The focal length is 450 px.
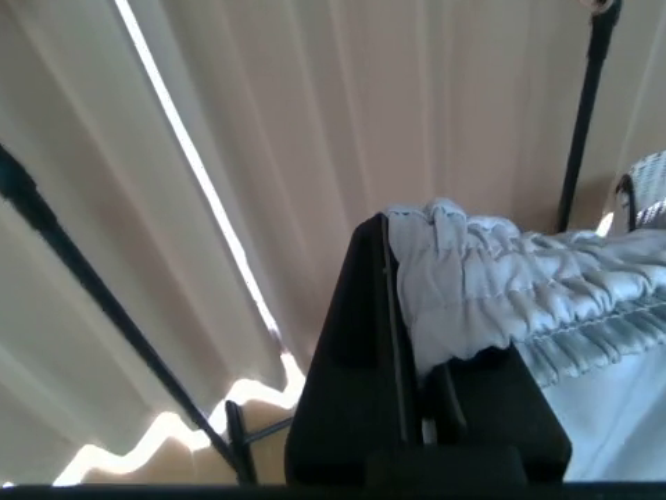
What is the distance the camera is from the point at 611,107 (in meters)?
0.941

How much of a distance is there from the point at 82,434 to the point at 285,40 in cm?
93.2

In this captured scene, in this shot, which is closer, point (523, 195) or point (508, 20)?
point (508, 20)

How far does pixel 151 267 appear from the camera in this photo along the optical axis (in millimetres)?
833

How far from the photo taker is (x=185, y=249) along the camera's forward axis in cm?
82.3

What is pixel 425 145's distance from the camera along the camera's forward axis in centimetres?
81.4

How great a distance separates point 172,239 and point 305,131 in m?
0.301

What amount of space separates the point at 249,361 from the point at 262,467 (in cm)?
23.3

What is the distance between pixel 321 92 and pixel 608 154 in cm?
75.3

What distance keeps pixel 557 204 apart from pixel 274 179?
0.711 metres

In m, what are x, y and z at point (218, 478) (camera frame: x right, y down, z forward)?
(-0.250, 0.503, 1.010)

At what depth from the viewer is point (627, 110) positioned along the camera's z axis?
96.4cm

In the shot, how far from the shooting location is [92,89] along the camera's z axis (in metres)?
0.625

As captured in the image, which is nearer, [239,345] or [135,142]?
[135,142]

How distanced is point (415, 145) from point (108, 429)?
90.0cm

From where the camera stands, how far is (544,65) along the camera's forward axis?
2.663 feet

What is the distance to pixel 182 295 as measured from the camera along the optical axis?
90.0cm

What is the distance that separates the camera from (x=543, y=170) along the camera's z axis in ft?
3.210

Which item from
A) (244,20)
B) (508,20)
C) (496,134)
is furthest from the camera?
(496,134)

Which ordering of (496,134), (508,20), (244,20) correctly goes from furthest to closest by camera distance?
(496,134) → (508,20) → (244,20)

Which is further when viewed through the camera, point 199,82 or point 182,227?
point 182,227

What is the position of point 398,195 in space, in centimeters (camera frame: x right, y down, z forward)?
(13.3, -11.0, 88.9)

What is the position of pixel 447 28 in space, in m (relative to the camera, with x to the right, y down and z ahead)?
(0.184, -0.355, 0.706)
